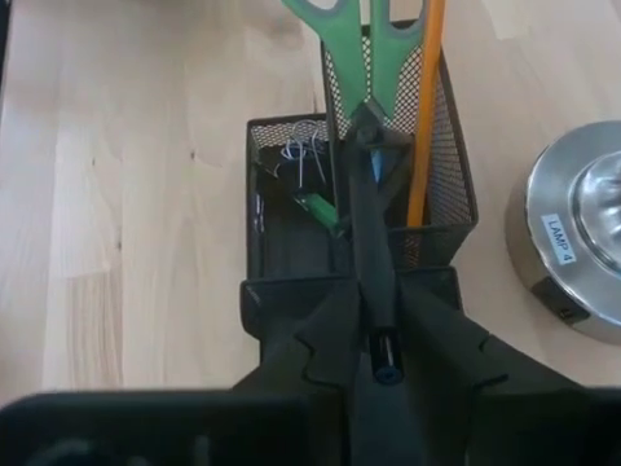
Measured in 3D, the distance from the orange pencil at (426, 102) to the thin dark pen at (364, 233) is 8.4 centimetres.
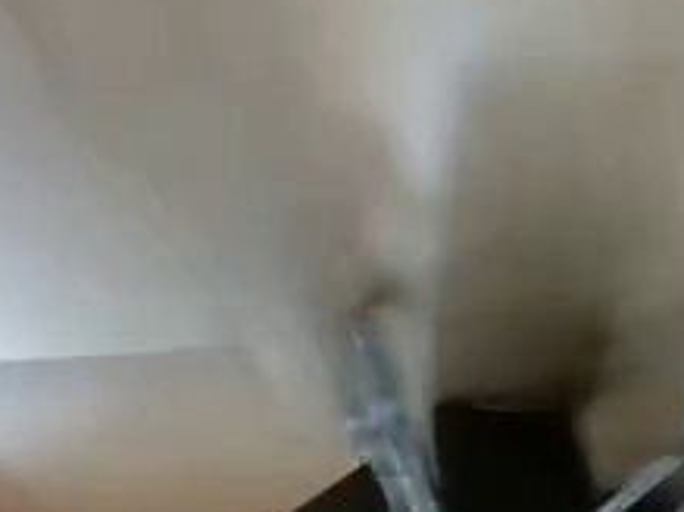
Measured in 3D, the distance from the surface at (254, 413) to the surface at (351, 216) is 3.2 centimetres.
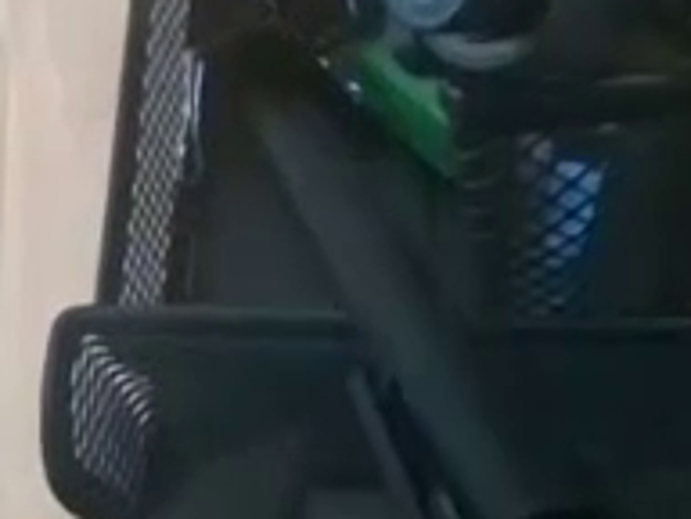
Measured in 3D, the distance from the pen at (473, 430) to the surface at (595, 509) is 1.6 centimetres.
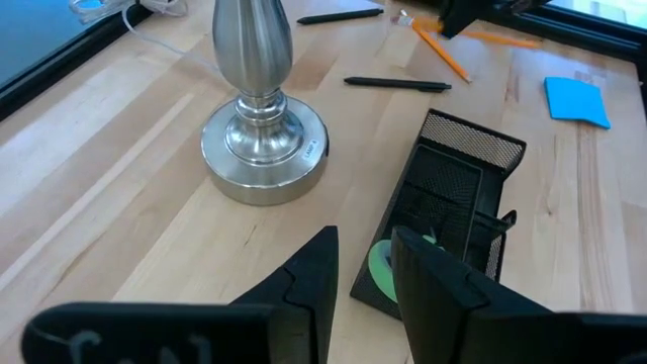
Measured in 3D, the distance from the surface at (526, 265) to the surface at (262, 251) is 25.0 centimetres.
